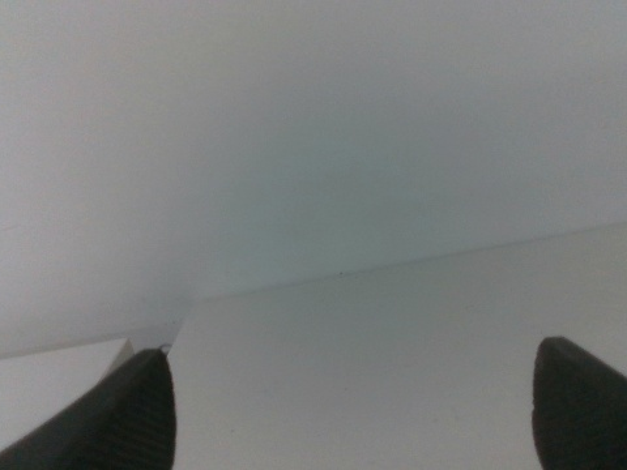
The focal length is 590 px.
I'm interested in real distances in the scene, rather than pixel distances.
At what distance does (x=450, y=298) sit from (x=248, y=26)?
1.046 ft

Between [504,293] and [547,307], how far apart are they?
0.149ft

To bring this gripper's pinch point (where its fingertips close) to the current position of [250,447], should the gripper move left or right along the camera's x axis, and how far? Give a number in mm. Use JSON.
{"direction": "left", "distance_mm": 54}

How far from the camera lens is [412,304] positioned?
1.806 ft

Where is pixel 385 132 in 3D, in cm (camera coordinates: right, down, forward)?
(7.3, -10.4, 59.4)

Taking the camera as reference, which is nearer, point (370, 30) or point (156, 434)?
point (156, 434)

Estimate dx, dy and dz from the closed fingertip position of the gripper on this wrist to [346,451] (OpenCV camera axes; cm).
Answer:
(1.3, 11.5, 27.5)

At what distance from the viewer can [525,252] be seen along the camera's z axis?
0.597 meters

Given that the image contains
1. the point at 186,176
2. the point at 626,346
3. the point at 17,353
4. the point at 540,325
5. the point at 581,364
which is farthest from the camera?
the point at 17,353

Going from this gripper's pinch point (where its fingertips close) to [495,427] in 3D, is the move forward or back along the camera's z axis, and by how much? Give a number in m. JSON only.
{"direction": "forward", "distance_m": 0.260}

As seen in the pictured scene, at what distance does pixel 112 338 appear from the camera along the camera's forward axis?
0.690 m

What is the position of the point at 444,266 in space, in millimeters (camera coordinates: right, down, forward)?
(136, 33, 607)

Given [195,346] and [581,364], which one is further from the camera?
[195,346]

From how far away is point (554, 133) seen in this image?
588mm

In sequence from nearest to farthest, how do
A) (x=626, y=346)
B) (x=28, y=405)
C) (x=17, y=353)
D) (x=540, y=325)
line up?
1. (x=626, y=346)
2. (x=540, y=325)
3. (x=28, y=405)
4. (x=17, y=353)

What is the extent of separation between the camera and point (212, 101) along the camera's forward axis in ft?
1.939

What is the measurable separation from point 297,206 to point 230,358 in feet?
0.577

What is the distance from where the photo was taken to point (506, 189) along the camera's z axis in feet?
2.001

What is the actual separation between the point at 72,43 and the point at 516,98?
1.418 ft

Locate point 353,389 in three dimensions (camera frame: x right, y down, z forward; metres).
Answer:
(0.031, 0.119, 0.452)

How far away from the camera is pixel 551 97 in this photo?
0.576 metres

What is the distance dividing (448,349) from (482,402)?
0.072 metres

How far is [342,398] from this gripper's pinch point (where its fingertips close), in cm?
34.0

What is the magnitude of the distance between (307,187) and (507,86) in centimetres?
22.3

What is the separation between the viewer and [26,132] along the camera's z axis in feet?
2.004

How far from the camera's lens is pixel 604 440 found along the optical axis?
3.48 inches

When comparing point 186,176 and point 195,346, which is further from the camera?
point 186,176
